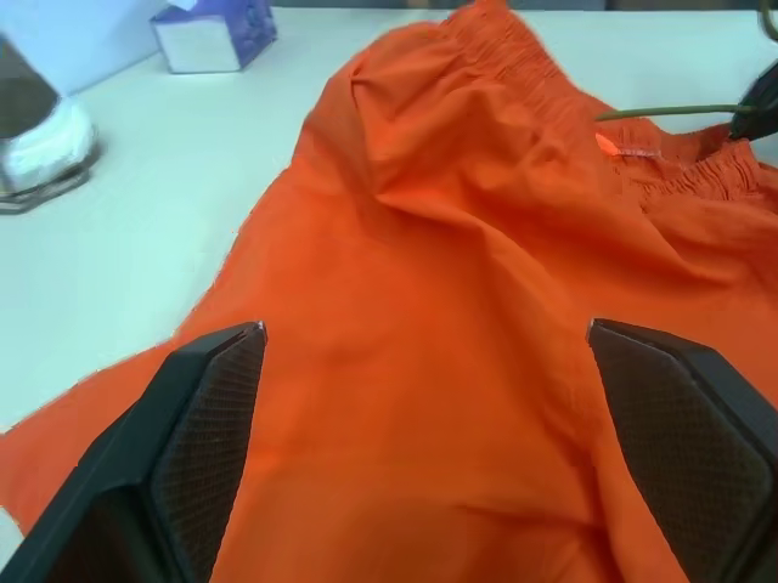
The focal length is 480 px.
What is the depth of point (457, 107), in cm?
21.0
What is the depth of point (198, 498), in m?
0.069
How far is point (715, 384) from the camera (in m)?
0.069
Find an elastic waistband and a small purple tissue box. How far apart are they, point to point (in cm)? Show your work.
Elastic waistband: pixel (714, 169), depth: about 27.4 cm
Small purple tissue box: pixel (216, 37), depth: about 54.5 cm
Offset across the image: about 44.6 cm
Depth offset = 54.5 - 27.4 = 27.1 cm
Total distance = sqrt(offset across the image^2 + depth offset^2) = sqrt(44.6^2 + 27.1^2) = 52.2 cm
